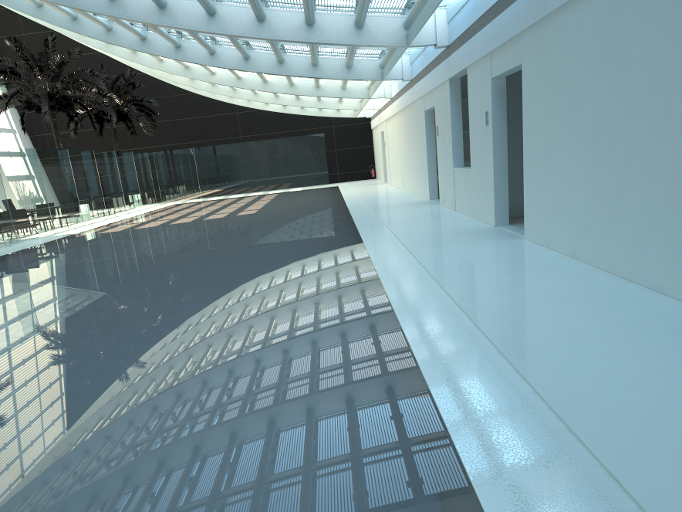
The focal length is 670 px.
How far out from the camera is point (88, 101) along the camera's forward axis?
114 ft

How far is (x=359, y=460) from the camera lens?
315 centimetres

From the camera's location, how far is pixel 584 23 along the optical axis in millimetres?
7247

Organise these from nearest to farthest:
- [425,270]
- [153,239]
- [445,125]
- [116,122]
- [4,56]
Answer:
[425,270]
[445,125]
[153,239]
[116,122]
[4,56]

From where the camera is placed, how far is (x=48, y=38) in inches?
1034

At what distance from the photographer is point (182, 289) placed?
8768 millimetres

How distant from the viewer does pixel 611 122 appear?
21.8 feet

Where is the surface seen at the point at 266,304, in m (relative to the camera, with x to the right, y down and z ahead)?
(-0.80, 0.52, 7.23)

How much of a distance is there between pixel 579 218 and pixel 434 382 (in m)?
4.12

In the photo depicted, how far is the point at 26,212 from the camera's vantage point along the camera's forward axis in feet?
68.6

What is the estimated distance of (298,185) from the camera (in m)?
38.1

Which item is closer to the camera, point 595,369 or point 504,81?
point 595,369

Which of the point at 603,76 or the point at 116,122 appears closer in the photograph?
the point at 603,76

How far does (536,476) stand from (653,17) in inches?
173

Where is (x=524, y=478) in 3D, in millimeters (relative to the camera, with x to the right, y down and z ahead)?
(792, 946, 2782)

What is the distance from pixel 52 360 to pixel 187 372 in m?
1.58

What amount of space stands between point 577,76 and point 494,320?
337cm

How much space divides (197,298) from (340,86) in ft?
64.0

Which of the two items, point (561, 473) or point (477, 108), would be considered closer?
point (561, 473)

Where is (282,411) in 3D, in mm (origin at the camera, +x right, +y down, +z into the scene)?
(-350, 921, 3941)

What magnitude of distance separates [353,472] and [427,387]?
3.90ft

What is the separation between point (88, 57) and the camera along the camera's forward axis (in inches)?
1507

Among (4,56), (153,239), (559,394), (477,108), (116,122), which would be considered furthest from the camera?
(4,56)
